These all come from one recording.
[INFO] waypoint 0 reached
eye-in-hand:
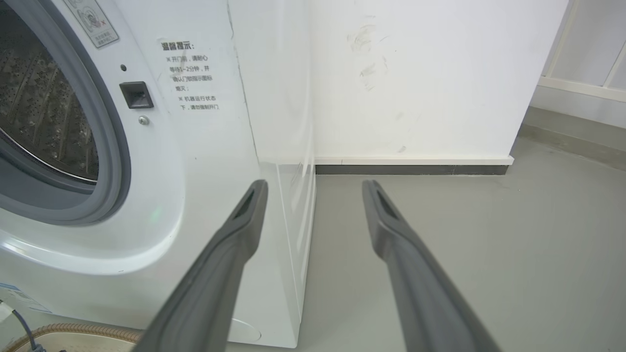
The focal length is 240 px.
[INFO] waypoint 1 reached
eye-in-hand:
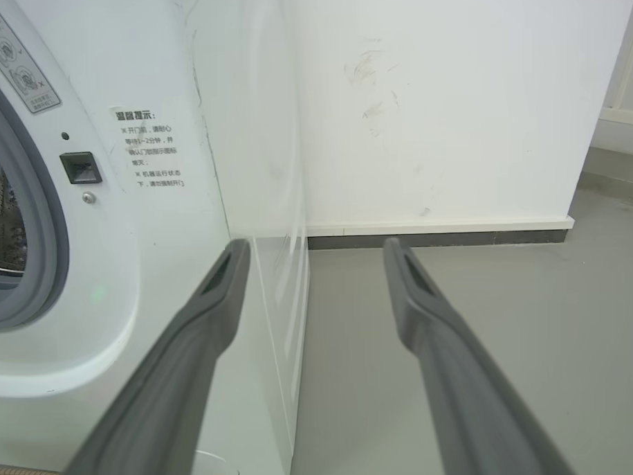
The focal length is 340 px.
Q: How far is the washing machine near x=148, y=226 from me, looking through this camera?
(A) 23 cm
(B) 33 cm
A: (A) 23 cm
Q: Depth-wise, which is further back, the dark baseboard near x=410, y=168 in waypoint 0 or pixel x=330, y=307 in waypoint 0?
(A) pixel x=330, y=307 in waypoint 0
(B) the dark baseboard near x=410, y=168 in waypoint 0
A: (B) the dark baseboard near x=410, y=168 in waypoint 0
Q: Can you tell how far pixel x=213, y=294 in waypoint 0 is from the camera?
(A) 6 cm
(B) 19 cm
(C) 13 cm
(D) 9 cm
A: (A) 6 cm
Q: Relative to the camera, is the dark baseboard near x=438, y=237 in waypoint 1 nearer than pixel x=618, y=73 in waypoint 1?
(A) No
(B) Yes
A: (B) Yes
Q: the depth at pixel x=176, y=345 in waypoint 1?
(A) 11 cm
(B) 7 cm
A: (B) 7 cm
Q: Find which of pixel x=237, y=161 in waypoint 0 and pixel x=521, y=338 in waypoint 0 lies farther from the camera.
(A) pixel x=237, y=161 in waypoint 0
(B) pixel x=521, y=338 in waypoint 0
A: (B) pixel x=521, y=338 in waypoint 0
